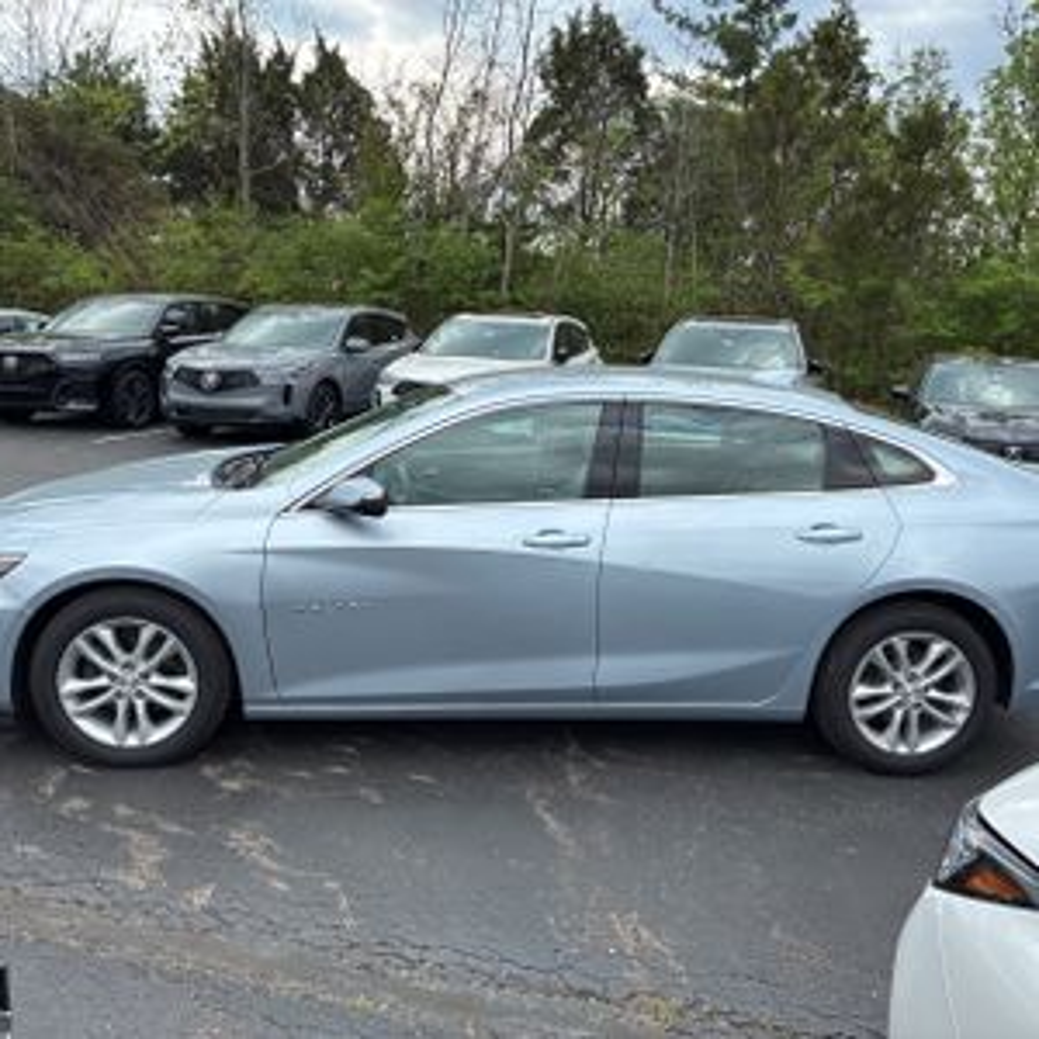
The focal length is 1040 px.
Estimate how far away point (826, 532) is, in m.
3.67
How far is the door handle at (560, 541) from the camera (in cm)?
362.2
